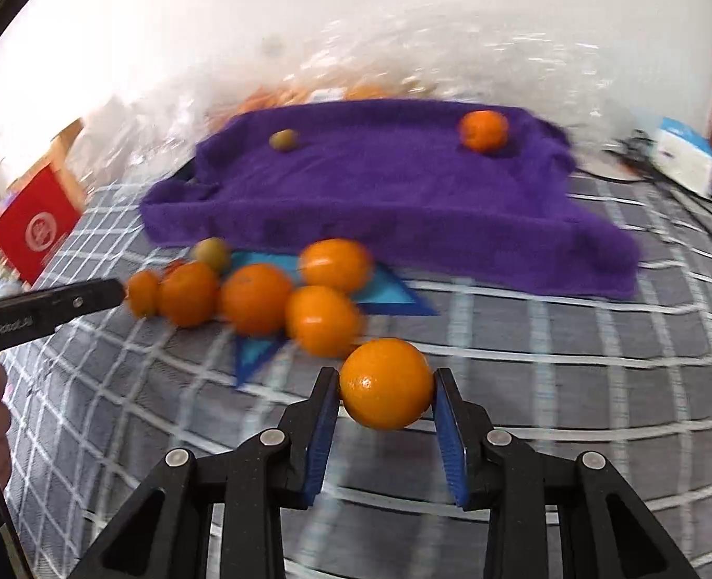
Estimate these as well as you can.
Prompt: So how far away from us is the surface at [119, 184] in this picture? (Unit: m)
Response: Close to 0.349 meters.

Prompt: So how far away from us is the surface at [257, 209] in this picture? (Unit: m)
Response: Close to 0.190 meters.

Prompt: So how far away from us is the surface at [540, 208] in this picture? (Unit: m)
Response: Close to 0.185 meters.

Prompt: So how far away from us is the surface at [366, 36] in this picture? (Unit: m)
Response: Close to 0.336 meters.

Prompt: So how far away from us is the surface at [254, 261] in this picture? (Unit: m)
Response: Close to 0.208 meters.

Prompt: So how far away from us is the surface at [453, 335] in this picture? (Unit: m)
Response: Close to 0.153 meters.

